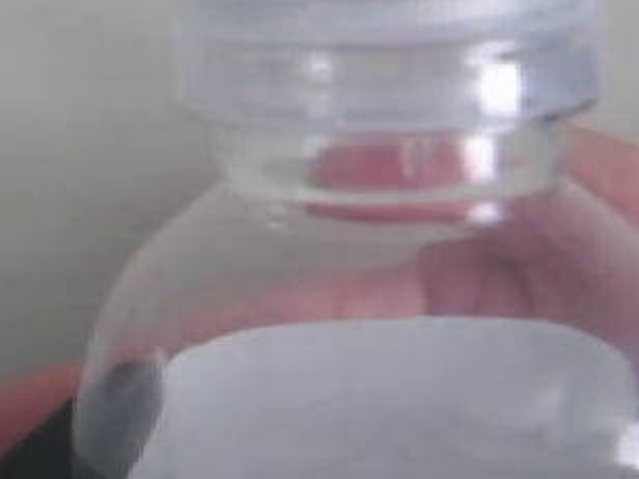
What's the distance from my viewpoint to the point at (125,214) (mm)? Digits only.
242

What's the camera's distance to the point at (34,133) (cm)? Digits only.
23.7

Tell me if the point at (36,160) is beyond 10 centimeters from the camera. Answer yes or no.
yes

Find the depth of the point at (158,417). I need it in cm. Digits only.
8.6

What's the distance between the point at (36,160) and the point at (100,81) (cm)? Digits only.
2.3

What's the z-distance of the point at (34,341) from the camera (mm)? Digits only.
246

